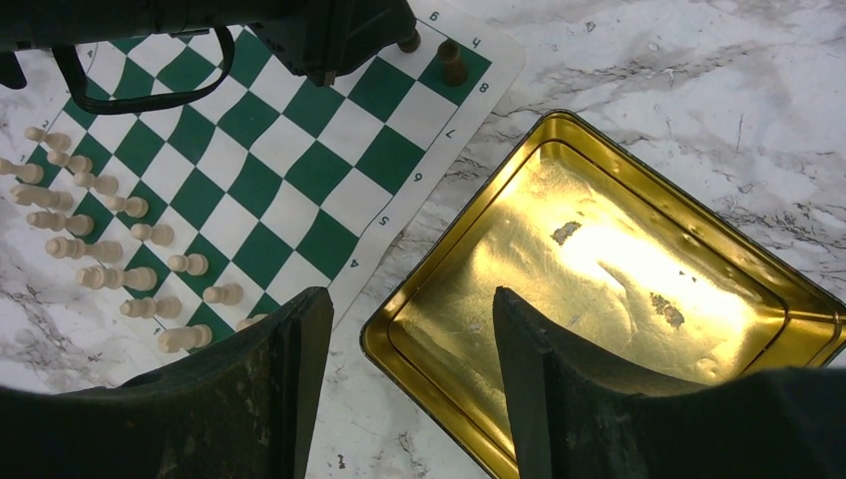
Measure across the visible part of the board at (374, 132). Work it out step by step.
Real span ≈ 33.1 cm
Edges: (122, 246), (520, 67)
Span in pixels = sqrt((520 - 122)^2 + (246 - 67)^2) = 436 px
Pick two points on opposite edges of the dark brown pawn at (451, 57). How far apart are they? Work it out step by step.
Real span ≈ 3.0 cm
Edges: (447, 40), (458, 85)
Span in pixels = sqrt((458 - 447)^2 + (85 - 40)^2) = 46 px
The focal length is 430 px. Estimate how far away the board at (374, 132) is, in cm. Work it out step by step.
Depth = focal length * real span / span in pixels = 430 * 33.1 / 436 = 32.6 cm
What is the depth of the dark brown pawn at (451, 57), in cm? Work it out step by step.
Depth = focal length * real span / span in pixels = 430 * 3.0 / 46 = 28.0 cm
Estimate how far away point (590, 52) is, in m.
0.28
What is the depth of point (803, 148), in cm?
24.3
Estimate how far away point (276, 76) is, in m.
0.33
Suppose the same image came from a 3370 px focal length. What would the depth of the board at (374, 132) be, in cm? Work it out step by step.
Depth = focal length * real span / span in pixels = 3370 * 33.1 / 436 = 255.8 cm
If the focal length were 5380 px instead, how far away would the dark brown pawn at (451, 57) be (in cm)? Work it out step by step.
Depth = focal length * real span / span in pixels = 5380 * 3.0 / 46 = 350.9 cm
